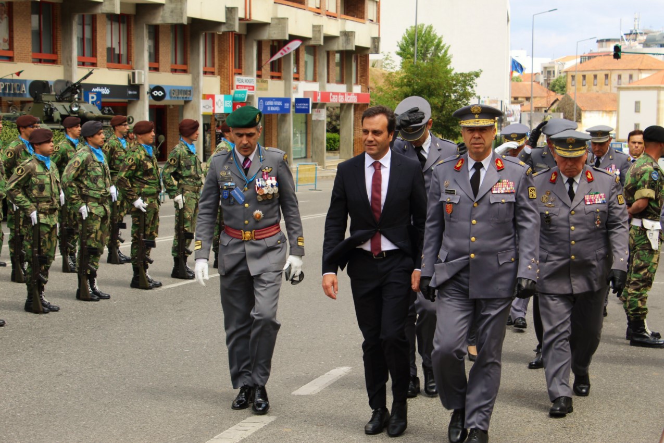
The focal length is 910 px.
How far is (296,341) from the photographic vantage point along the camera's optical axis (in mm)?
8711

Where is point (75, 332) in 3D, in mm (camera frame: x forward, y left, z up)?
(9039, 2559, -1108)

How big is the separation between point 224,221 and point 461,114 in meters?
1.99

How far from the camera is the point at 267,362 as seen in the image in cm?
646

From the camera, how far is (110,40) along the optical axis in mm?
35094

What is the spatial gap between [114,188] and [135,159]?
0.55 m

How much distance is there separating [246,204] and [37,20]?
90.0 feet

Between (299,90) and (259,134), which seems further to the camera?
(299,90)

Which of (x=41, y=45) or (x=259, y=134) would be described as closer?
(x=259, y=134)

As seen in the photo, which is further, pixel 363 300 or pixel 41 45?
pixel 41 45

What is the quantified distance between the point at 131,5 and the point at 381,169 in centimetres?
3125

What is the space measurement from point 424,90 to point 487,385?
1810 inches

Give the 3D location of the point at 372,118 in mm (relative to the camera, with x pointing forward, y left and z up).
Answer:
(5895, -261, 669)

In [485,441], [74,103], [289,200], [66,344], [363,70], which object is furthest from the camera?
[363,70]

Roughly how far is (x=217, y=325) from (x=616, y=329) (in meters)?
4.25

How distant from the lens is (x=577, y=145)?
22.2 feet

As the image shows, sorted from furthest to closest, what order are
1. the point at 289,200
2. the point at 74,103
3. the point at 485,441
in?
the point at 74,103 → the point at 289,200 → the point at 485,441

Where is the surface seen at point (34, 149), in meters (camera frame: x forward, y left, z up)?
(10.73, 3.52, 0.85)

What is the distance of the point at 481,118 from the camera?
19.2 feet

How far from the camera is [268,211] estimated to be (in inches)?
263

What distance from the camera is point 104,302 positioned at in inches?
423

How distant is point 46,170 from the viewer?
10.8m

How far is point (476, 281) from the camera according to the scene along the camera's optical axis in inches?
227
